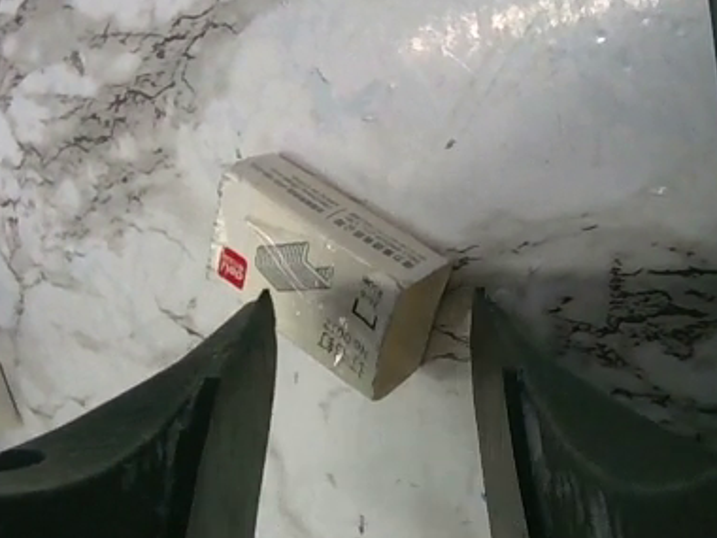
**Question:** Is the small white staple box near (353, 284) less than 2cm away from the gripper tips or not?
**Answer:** yep

